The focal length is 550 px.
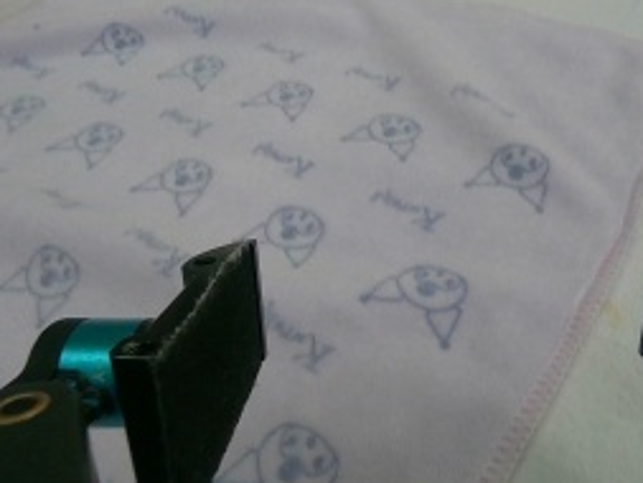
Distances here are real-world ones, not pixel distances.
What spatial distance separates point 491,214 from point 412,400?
7.0cm

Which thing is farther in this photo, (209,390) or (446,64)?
(446,64)

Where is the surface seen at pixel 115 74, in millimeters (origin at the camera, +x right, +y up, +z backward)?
(-98, 80, -283)

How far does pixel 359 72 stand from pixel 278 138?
0.177ft

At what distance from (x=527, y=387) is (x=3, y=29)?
347mm

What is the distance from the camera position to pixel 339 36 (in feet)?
0.901

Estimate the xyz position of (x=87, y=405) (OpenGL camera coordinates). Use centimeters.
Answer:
(-3.0, -2.1, -7.6)

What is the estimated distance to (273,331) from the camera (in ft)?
0.537

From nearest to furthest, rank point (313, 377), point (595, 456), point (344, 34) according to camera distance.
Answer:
point (595, 456) < point (313, 377) < point (344, 34)

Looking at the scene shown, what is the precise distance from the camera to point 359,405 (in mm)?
143

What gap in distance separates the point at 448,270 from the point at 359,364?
0.041 m

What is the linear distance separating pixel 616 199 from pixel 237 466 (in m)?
0.141

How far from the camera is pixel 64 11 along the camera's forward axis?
34.7cm

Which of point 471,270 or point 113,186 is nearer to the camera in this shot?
point 471,270

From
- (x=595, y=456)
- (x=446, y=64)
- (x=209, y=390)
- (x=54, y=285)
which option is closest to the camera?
(x=209, y=390)

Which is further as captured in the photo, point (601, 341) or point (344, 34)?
point (344, 34)

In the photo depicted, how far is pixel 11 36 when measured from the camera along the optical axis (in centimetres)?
33.4

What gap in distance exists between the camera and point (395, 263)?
172 mm

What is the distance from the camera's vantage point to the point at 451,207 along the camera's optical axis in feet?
0.601

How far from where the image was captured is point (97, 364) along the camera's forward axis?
3.05 inches

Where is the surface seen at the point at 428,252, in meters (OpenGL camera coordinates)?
(0.034, -0.004, -0.172)

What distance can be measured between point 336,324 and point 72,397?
0.099 metres

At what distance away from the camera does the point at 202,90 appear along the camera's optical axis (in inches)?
10.26
